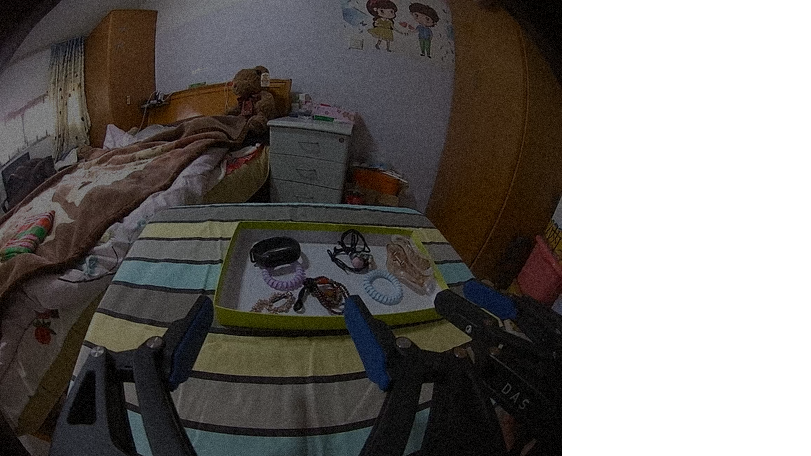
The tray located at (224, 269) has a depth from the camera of 237 millimeters.
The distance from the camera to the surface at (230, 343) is 194 millimeters.
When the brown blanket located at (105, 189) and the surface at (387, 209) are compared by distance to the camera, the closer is the surface at (387, 209).
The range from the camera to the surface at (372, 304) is 231 millimeters.
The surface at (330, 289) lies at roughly 238 millimeters from the camera.
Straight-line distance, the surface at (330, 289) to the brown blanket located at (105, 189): 769 millimeters.
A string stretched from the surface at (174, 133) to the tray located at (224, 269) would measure 1203 millimeters.
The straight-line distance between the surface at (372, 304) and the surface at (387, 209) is 267 millimeters.
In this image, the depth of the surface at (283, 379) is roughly 168 millimeters.
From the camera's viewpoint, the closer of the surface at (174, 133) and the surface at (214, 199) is the surface at (214, 199).
